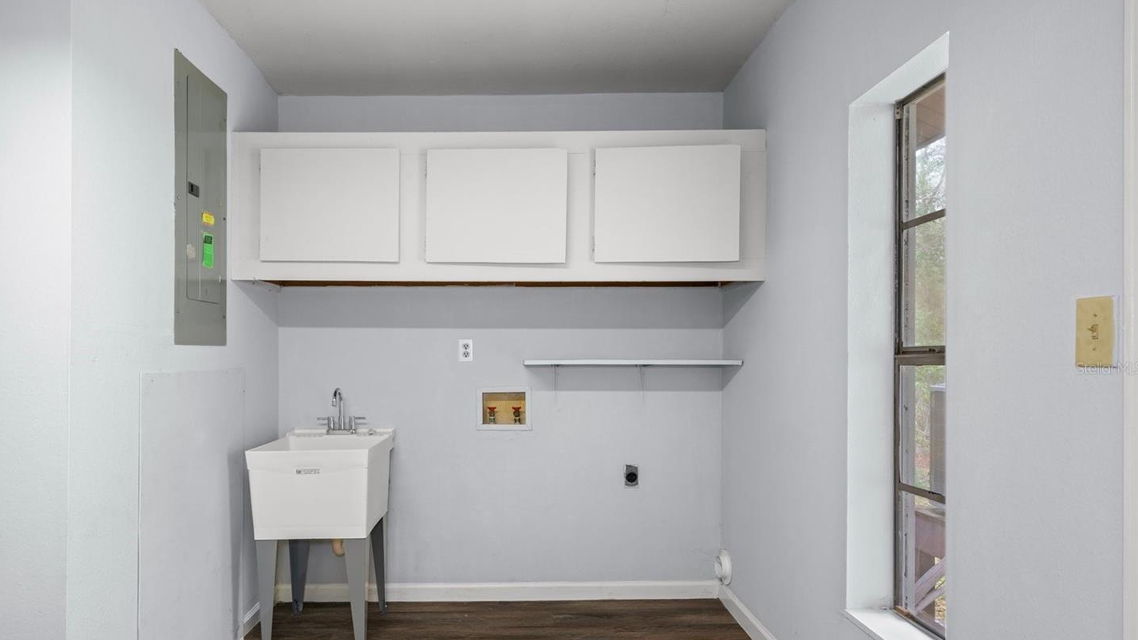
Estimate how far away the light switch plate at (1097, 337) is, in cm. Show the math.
Edge pixels: (1095, 296), (1094, 369)
Actual span ≈ 13.5 cm
Span in the image = √((1095 − 1094)² + (369 − 296)²) = 73 px
Focal length ≈ 700 px
Depth = focal length × actual span / span in the image = 700 × 13.5 / 73 = 129.5 cm
